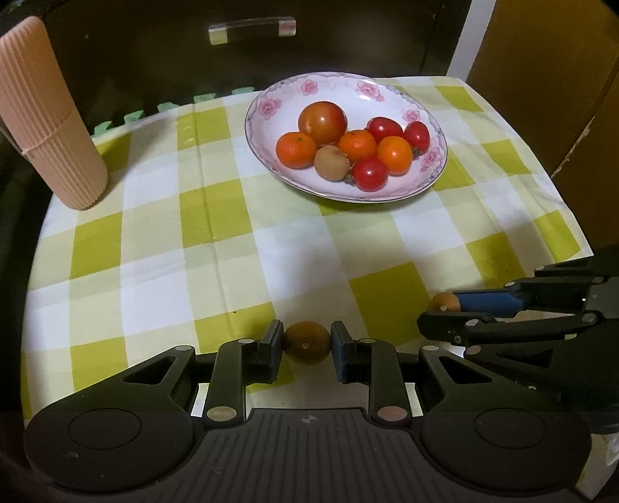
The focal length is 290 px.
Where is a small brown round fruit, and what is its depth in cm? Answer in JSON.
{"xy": [307, 342], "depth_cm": 13.9}
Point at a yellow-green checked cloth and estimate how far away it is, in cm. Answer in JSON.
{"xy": [217, 252], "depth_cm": 20.6}
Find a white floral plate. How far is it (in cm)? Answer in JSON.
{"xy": [270, 163], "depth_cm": 21.1}
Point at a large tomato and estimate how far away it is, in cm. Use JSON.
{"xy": [322, 122], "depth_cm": 22.0}
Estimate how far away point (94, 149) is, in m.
0.192
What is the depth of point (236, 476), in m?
0.041
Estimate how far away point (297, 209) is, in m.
0.227
